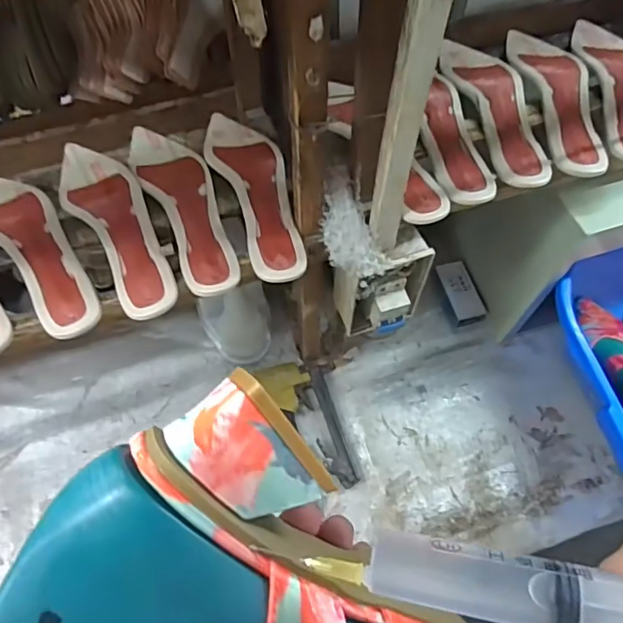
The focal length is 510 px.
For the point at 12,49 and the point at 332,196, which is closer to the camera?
the point at 332,196

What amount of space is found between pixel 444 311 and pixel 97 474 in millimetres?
712

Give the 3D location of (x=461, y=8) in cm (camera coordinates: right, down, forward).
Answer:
(19.2, -38.7, 67.2)

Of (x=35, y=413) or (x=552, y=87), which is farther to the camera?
(x=35, y=413)

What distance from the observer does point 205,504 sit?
167mm

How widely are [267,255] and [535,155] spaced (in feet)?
0.973

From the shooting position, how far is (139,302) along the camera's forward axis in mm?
481

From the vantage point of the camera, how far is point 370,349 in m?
0.800

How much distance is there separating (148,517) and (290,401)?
568mm

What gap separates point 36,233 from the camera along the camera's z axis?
50.0 cm

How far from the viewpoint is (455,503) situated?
69.1 centimetres

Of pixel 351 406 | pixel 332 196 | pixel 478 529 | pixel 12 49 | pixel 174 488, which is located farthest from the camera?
pixel 351 406

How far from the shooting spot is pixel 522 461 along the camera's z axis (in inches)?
28.34

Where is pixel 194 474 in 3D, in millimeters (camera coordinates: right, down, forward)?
(-40, 56, 171)

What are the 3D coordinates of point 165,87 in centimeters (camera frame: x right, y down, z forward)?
(-17.8, -27.2, 62.6)

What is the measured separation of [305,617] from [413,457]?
574 millimetres

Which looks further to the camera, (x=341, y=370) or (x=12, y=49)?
(x=341, y=370)

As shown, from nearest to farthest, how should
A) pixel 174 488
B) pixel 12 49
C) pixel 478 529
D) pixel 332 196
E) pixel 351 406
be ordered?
pixel 174 488
pixel 332 196
pixel 12 49
pixel 478 529
pixel 351 406

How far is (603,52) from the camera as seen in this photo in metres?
0.603

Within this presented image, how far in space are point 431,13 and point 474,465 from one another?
0.586 meters

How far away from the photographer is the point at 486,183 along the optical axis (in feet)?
1.696

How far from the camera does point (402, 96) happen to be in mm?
377

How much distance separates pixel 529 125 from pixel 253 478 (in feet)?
1.742
